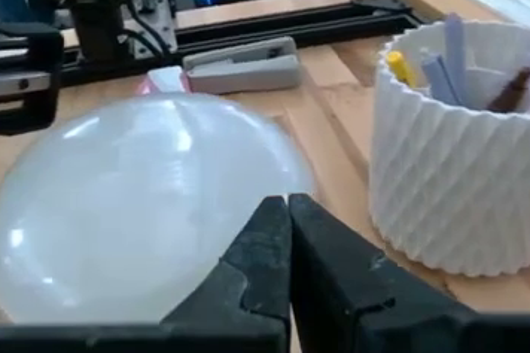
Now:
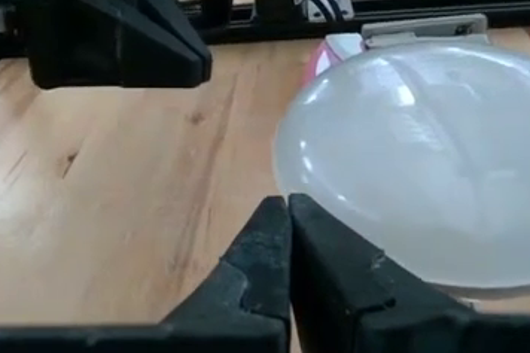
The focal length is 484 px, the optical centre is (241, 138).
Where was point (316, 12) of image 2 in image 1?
[141, 48]
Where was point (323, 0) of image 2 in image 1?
[148, 36]
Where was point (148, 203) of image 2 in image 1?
out of view
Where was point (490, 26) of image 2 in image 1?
[299, 46]
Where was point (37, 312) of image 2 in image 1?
out of view
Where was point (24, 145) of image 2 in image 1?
out of view
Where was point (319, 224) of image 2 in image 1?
on the gripper
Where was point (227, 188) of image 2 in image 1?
hidden
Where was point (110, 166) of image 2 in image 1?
out of view
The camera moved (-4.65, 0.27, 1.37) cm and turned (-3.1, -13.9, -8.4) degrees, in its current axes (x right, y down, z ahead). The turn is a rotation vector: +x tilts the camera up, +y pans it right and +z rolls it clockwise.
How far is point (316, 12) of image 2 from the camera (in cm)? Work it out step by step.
In image 1: (141, 48)
Lens distortion: small
Without the rotation = (141, 48) rotated by (3.1, 13.9, 8.4) degrees = (275, 17)
Shift in x = 275 - 316 = -41 px
Pixels from centre = 275 - 241 = 34 px
Depth = (focal length · move right - pixels from centre · move ahead) / shift = (484 · (-4.65) - 34 · 1.37) / (-41) = (-2250.6 - 46.58) / (-41) = -2297.18 / (-41) = 56.0 cm
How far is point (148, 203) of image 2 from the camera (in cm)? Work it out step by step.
In image 1: out of view, so can't triangulate
Estimated depth ≈ 36.8 cm
